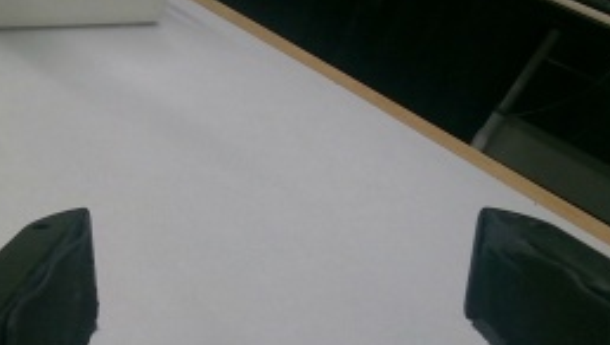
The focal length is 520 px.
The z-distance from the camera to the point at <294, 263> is 25.6 cm.
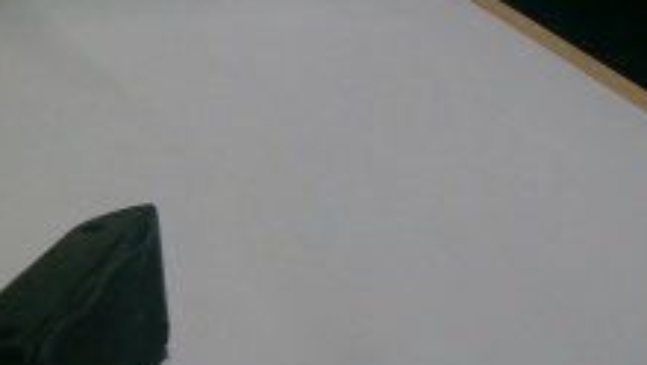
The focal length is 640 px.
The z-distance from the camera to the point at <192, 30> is 33.8 cm.
